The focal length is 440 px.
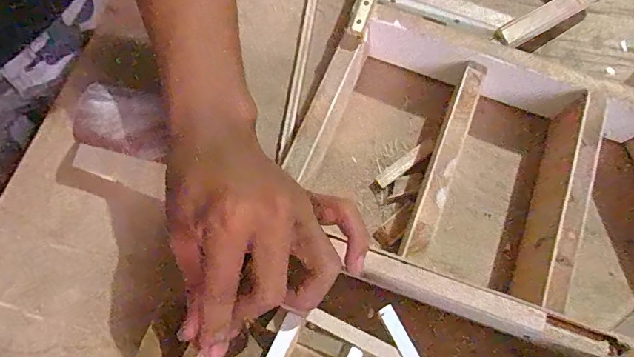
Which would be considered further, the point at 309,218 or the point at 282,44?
the point at 282,44

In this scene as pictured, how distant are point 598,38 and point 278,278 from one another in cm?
37.7

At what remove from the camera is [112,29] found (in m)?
0.45

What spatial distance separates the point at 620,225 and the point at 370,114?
259mm

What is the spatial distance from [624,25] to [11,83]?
1.910 feet

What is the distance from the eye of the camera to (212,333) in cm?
26.5

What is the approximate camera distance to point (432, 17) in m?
0.38

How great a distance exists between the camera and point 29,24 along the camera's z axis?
1.396ft

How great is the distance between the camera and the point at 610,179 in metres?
0.39

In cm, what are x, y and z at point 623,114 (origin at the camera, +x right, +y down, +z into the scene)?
(25.4, -5.3, 34.8)

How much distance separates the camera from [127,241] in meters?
0.38

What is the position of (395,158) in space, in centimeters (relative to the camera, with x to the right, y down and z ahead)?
(6.9, -1.8, 38.2)

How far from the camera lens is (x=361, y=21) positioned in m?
0.36

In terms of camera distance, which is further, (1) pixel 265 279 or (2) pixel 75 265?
(2) pixel 75 265

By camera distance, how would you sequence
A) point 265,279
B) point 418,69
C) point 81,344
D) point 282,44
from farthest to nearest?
point 282,44 → point 418,69 → point 81,344 → point 265,279

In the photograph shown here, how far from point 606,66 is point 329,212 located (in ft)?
1.06

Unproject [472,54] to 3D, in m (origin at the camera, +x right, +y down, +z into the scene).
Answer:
(0.130, -0.103, 0.361)

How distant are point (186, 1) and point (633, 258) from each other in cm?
42.8

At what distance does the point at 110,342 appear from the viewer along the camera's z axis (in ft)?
1.15

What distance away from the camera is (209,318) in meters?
0.26

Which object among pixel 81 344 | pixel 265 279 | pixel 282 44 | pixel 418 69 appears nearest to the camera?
pixel 265 279

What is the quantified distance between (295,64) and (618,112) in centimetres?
28.6

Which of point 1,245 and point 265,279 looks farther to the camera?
point 1,245
